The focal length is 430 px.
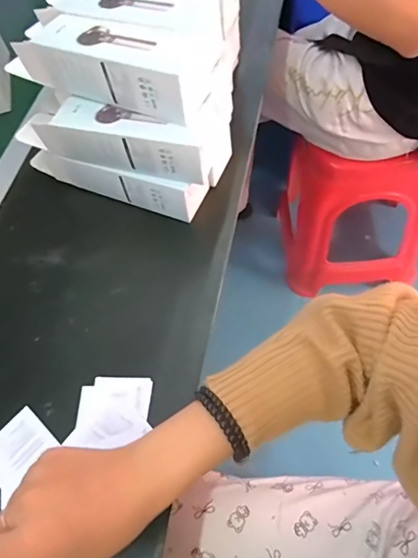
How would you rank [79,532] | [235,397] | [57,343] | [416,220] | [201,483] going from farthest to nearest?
[416,220] > [201,483] > [57,343] > [235,397] > [79,532]

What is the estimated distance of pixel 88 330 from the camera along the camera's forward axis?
0.468 meters

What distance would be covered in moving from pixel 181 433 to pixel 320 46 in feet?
2.582

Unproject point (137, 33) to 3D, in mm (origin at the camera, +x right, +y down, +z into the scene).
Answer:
(-67, -234, 413)

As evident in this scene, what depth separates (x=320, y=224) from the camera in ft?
3.493

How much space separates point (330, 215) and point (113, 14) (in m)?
0.722

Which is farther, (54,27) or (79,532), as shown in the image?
(54,27)

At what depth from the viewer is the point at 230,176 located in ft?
1.846

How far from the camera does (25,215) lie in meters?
0.542

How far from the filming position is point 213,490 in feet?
1.654

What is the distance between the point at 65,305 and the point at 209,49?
312mm

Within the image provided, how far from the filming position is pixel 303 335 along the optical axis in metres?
0.323

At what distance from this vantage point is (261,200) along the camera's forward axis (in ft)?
4.638

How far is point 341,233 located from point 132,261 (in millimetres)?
1014

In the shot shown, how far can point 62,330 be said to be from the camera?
0.465 m

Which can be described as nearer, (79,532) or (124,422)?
(79,532)

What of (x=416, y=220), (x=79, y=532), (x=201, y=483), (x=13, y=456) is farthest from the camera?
(x=416, y=220)

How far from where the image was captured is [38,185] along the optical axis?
0.559 m

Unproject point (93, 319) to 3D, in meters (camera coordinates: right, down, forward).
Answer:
(-0.126, 0.045, 0.476)

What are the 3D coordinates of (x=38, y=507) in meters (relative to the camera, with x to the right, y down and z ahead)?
(-0.102, 0.136, 0.259)

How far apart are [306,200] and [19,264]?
750mm

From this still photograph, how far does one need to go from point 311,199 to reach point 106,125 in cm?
70.0

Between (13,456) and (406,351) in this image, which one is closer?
(406,351)
